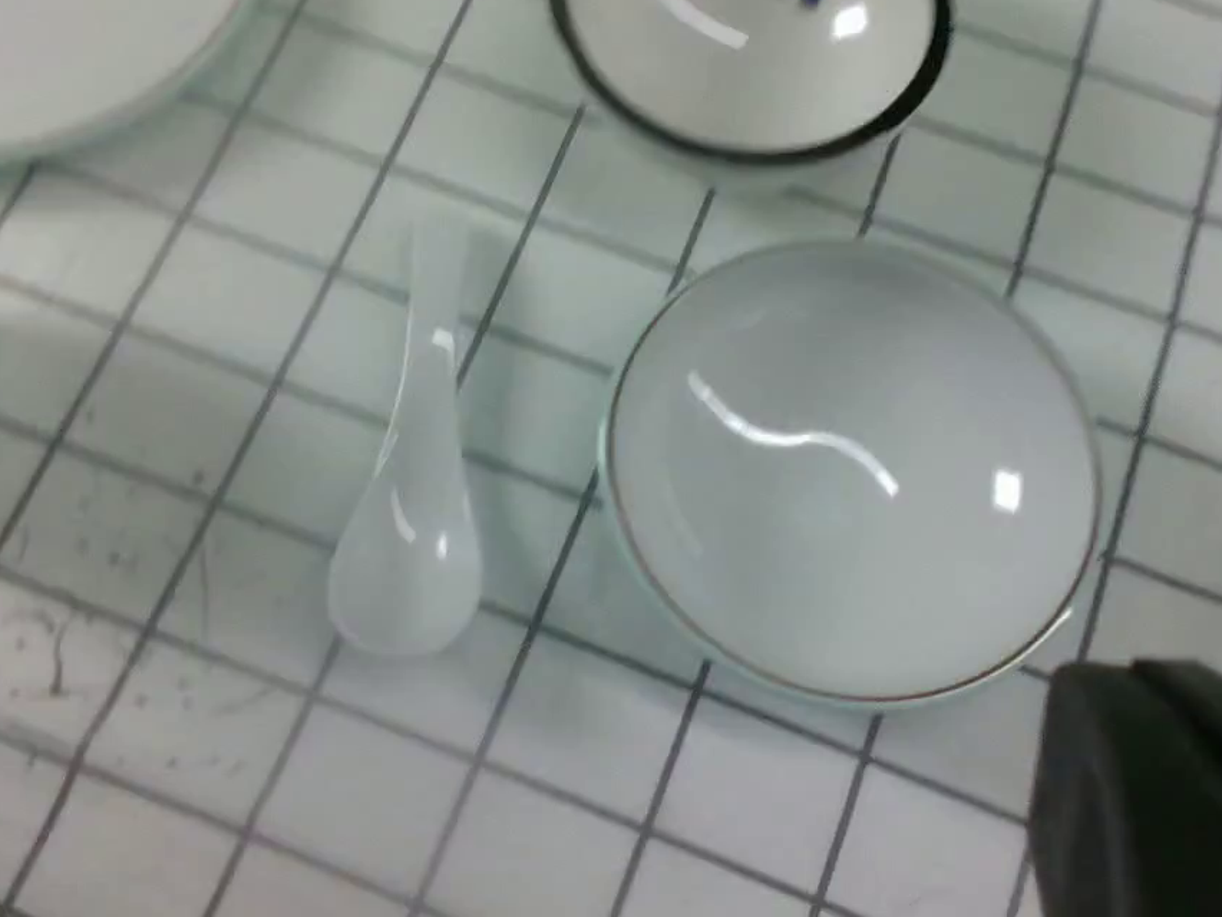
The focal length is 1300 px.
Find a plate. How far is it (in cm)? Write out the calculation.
Position in the image: (854, 467)
Edge pixels: (618, 380), (1086, 565)
Span in the image = √((1086 − 618)² + (565 − 380)²) = 503 px
Actual span ≈ 13.8 cm
Depth = focal length × actual span ÷ span in the image = 1300 × 13.8 ÷ 503 = 35.7 cm
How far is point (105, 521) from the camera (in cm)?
36.3
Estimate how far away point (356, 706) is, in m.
0.35
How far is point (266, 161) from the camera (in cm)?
40.5
